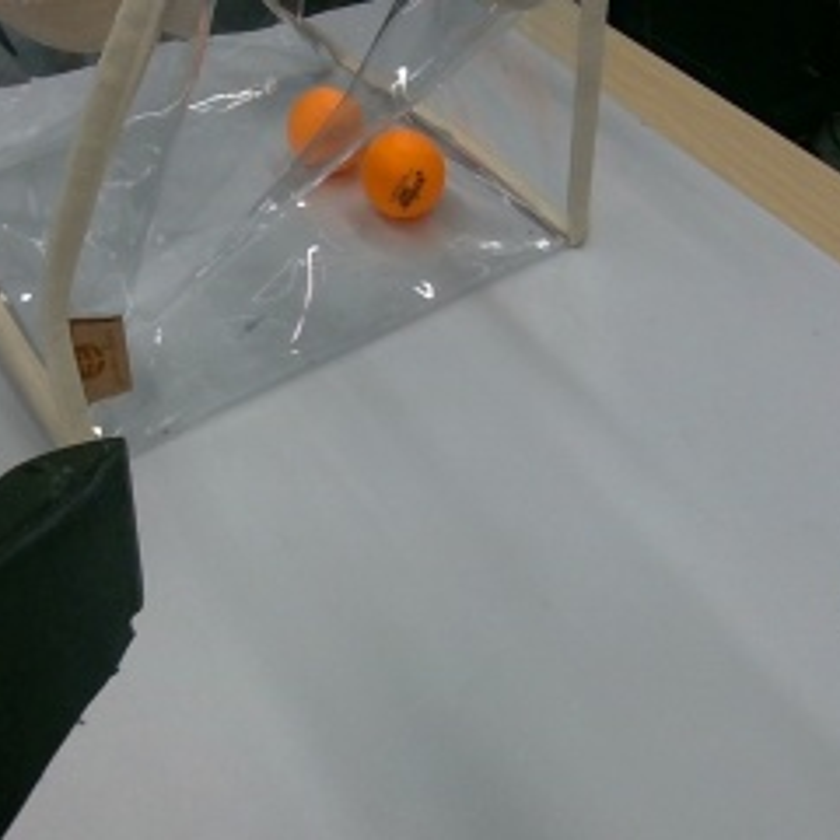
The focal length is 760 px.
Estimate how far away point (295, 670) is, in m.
0.24
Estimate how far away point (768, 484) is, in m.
0.29
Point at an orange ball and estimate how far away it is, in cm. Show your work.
Pixel: (400, 166)
Edges: (404, 131), (404, 218)
Apparent size = 218 - 131 = 87 px
Actual size ≈ 4.0 cm
Distance = focal length × actual size / apparent size = 760 × 4.0 / 87 = 34.9 cm
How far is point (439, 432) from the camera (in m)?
0.29
